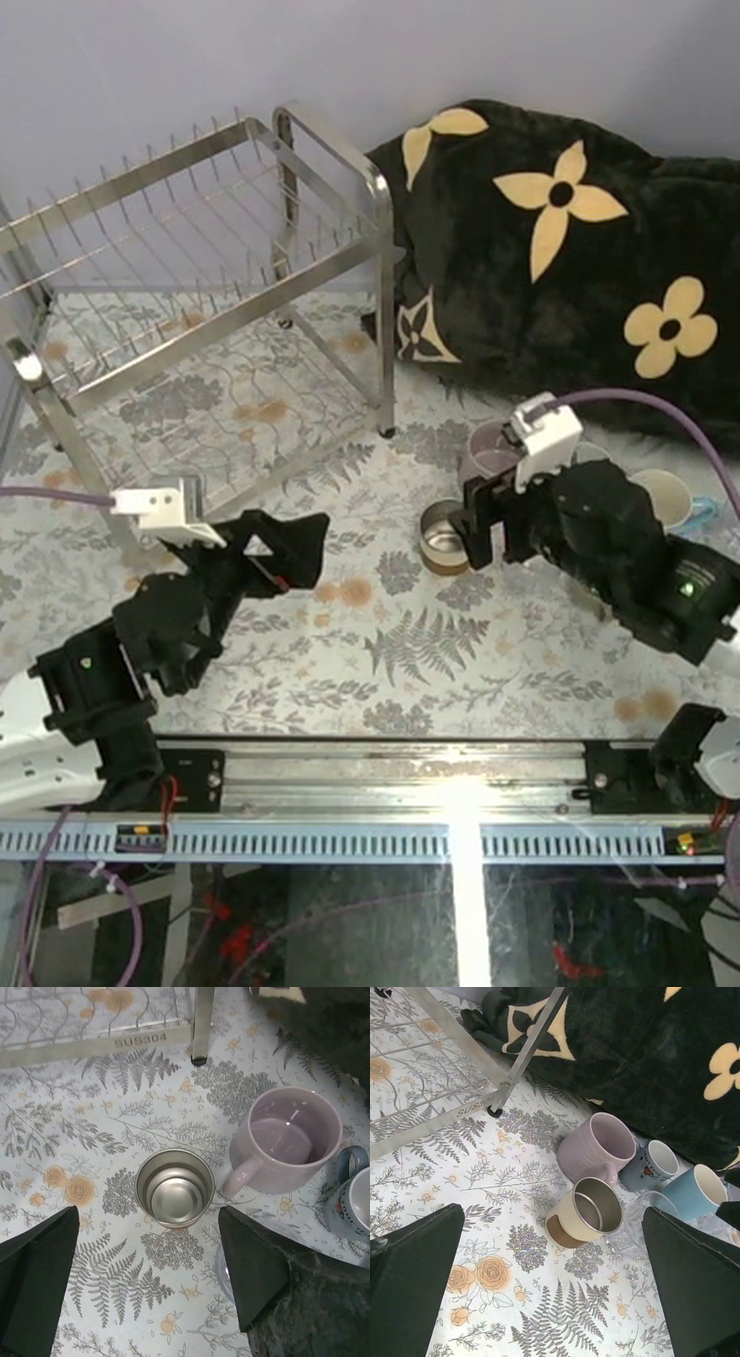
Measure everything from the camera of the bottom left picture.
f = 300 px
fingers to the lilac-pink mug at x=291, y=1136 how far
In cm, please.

About 28.9 centimetres straight-line.

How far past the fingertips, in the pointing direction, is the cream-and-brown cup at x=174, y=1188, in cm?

Approx. 13.8 centimetres.

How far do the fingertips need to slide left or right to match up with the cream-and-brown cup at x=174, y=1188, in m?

Maybe 0.029 metres to the right.

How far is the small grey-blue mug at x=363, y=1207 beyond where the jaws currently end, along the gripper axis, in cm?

Still 10.7 centimetres.

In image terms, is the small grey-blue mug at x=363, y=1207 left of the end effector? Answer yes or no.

no

